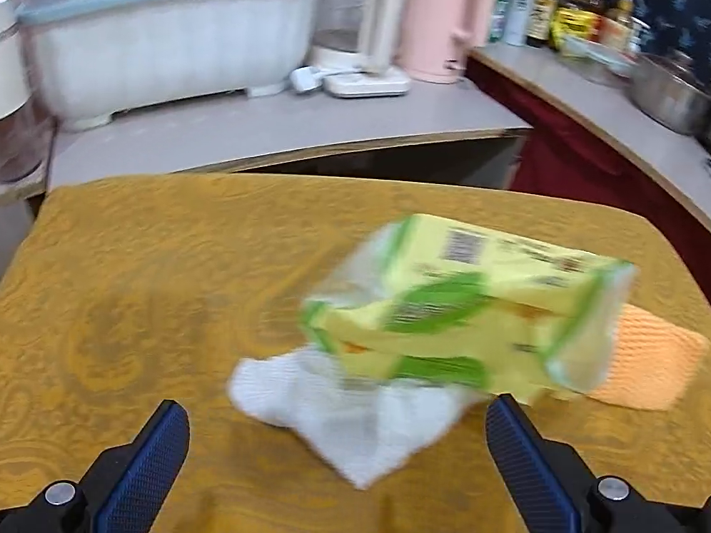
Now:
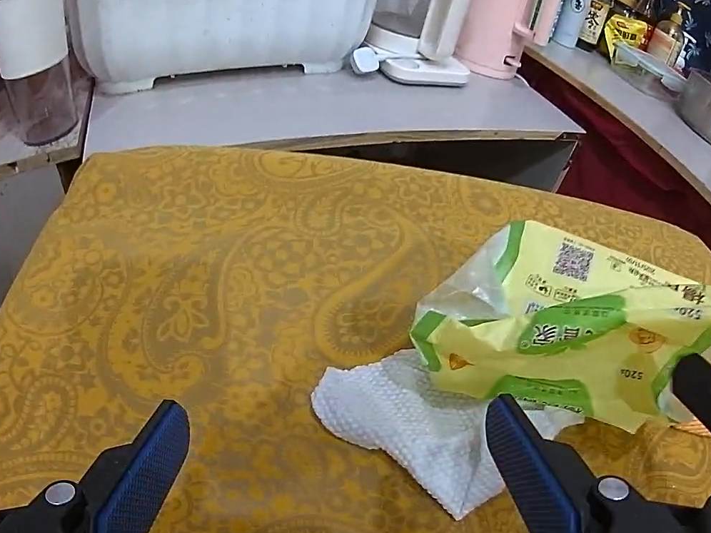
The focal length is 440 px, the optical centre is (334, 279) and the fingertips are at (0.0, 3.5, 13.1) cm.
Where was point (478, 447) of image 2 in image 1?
[372, 422]
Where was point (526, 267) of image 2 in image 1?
[415, 256]
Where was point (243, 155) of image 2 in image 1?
[180, 180]
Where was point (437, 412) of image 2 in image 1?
[341, 393]
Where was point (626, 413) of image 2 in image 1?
[523, 385]
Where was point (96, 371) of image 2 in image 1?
[56, 372]
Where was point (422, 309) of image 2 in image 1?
[311, 299]
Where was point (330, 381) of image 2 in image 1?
[245, 370]
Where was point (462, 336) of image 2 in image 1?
[344, 321]
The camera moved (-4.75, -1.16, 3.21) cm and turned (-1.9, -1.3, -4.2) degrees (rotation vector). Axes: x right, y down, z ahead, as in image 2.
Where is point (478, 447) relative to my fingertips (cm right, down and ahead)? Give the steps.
In image 1: (372, 422)
Lens distortion: too large to triangulate
Depth ≈ 18.6 cm
Right of the camera ≈ 6.7 cm
Down from the camera ≈ 7.8 cm
From the fingertips = (right, down, depth) − fingertips = (6.7, 7.8, 18.6) − (0.0, 3.5, 13.1) = (6.7, 4.3, 5.5) cm
Would closing now pinch that exact spot? no
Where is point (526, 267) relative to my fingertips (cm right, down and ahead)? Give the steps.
In image 1: (415, 256)
Lens distortion: too large to triangulate
Depth ≈ 20.9 cm
Right of the camera ≈ 9.8 cm
Down from the camera ≈ -0.6 cm
From the fingertips = (right, down, depth) − fingertips = (9.8, -0.6, 20.9) − (0.0, 3.5, 13.1) = (9.8, -4.1, 7.8) cm
Would closing now pinch that exact spot? no
